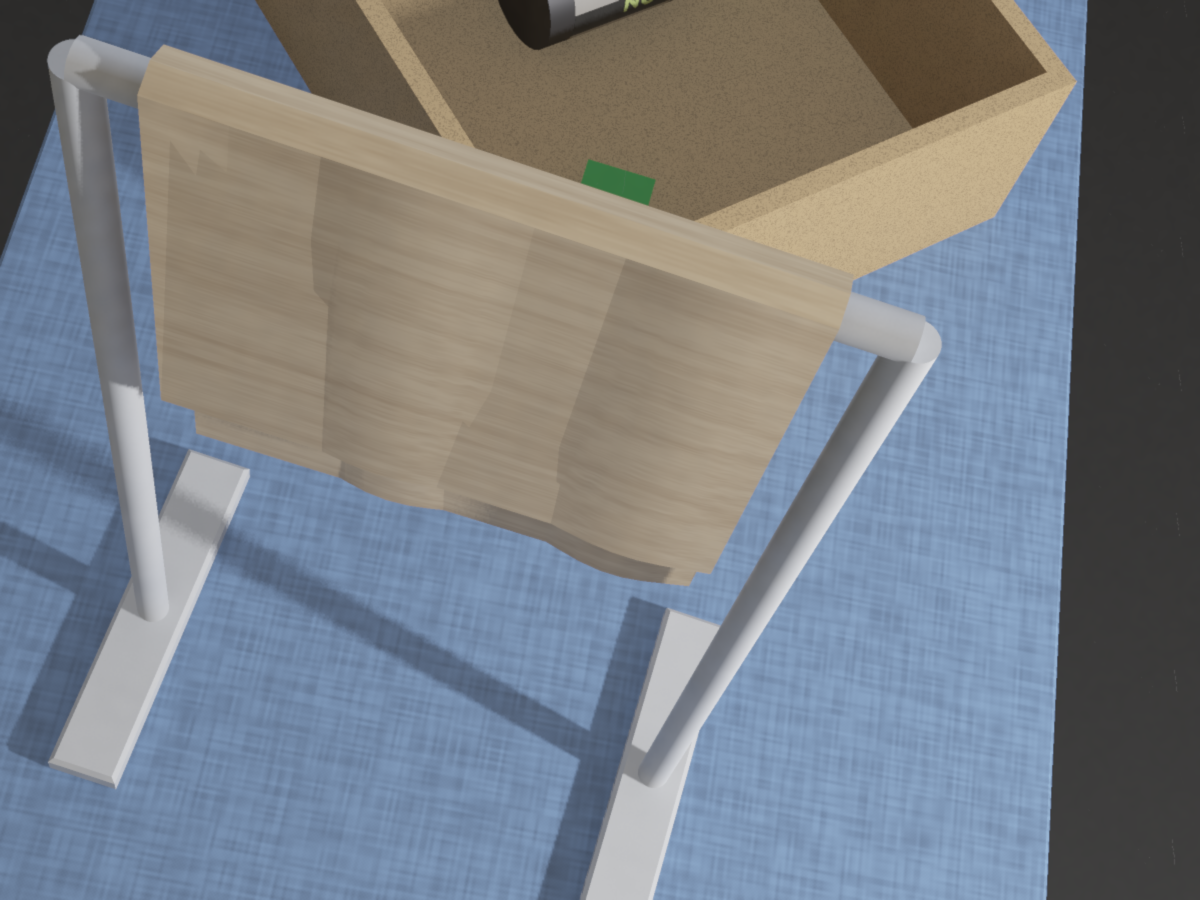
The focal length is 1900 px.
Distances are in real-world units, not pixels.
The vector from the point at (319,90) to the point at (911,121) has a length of 12.7 inches.
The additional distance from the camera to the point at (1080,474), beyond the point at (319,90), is 35.1 inches.
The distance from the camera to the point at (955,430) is 38.3 inches.
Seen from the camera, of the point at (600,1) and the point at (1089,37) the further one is the point at (1089,37).
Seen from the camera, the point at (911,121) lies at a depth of 41.3 inches.
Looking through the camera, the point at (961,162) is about 37.1 inches away.
